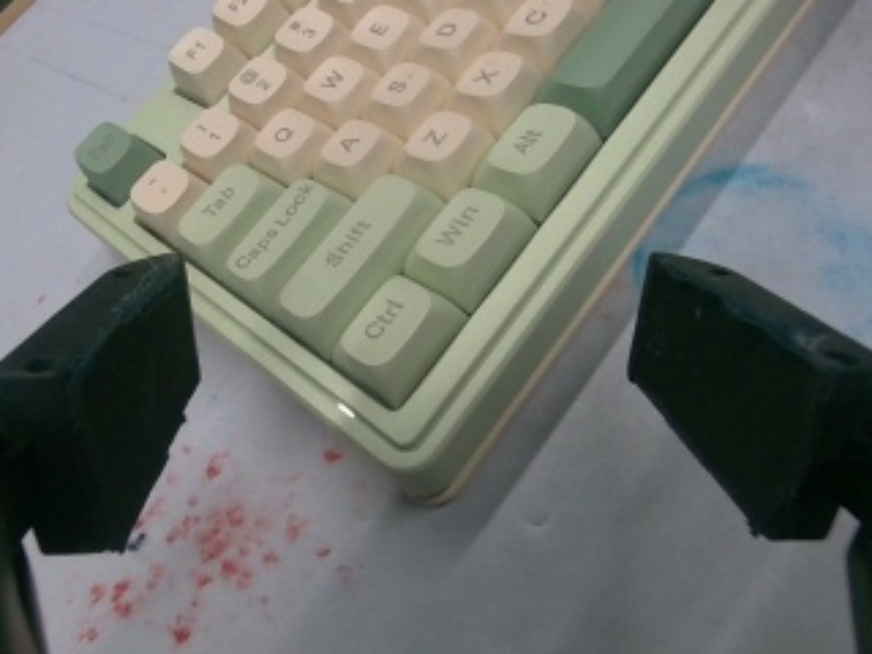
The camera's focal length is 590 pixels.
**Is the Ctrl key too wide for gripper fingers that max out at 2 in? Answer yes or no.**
no

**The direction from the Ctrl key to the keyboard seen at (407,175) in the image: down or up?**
up

